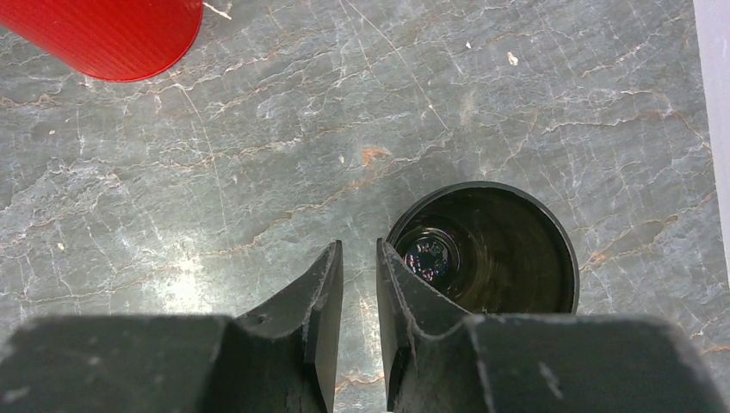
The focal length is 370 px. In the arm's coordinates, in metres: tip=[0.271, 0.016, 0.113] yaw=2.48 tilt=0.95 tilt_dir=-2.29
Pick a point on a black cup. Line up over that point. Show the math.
Black cup: at (479, 240)
Going straight down, the gripper lands at: (348, 241)
Offset right in the picture ≈ 0.070 m
Offset up in the picture ≈ 0.001 m
Picture right, in the arm's axes = (cos(yaw), sin(yaw)) = (cos(2.48), sin(2.48)) = (-0.789, 0.614)
Picture up, in the arm's axes = (-sin(yaw), cos(yaw)) = (-0.614, -0.789)
Move = offset right × picture right + offset up × picture up = 0.070 × (-0.789, 0.614) + 0.001 × (-0.614, -0.789) = (-0.056, 0.042) m
Goal = tip + move = (0.271, 0.016) + (-0.056, 0.042) = (0.215, 0.058) m
Distance to move = √((-0.056)² + 0.042²) = 0.070 m
Lined up before moving (within 0.02 m)? 0.070 ≥ 0.02, so no
